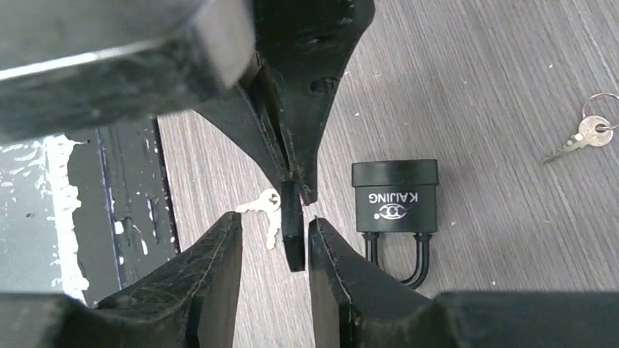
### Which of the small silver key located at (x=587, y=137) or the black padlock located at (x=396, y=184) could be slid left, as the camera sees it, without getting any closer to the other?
the black padlock

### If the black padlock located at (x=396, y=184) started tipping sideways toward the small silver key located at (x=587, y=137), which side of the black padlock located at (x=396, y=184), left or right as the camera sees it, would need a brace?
right

